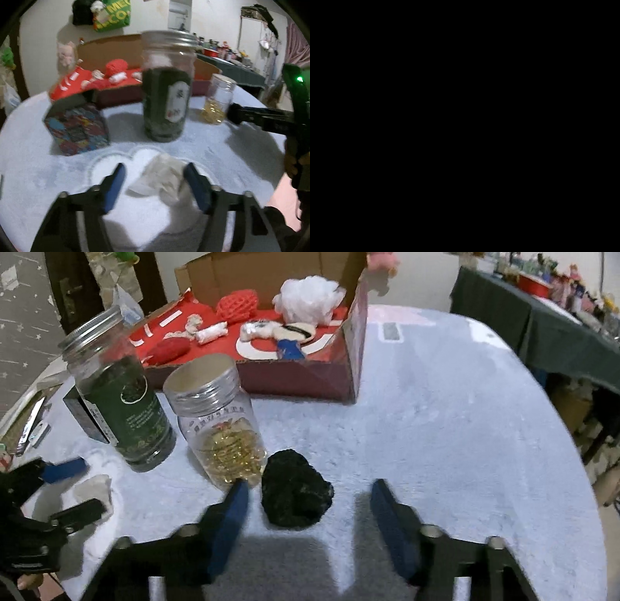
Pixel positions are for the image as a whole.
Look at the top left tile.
> Please compare pixel [100, 82] and the white cloth at [164, 174] and say which is nearer to the camera. Use a full sentence.
Of pixel [100, 82] and the white cloth at [164, 174], the shallower in depth is the white cloth at [164, 174].
> Relative to the camera, is pixel [110, 75] farther off than pixel [86, 158]? Yes or no?
yes
> in the picture how much farther away pixel [97, 41] is than pixel [123, 165]
Use a full sentence.
Relative to the camera, pixel [97, 41] is deeper than pixel [123, 165] by 16.4 centimetres.
> What's the straight distance from the white cloth at [164, 174] over to pixel [86, 158]? Use a full sentence.
distance from the white cloth at [164, 174] to pixel [86, 158] is roughly 9.8 centimetres
> What distance is pixel [251, 140] from the camera at? Use a full sentence.
The camera sees pixel [251, 140] at a depth of 15.8 centimetres.
> Give me the range from the camera to pixel [251, 148]. Use a full sentence.
The estimated depth of pixel [251, 148] from the camera is 14.5 centimetres.
